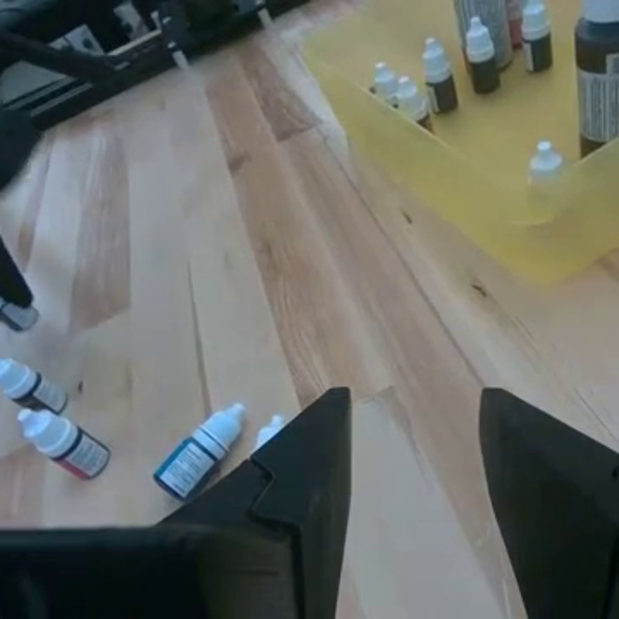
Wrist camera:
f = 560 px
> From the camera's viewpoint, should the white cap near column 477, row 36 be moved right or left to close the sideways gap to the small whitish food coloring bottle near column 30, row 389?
Left.
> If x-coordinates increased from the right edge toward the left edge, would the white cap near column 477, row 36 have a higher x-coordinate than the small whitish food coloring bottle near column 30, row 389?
No.
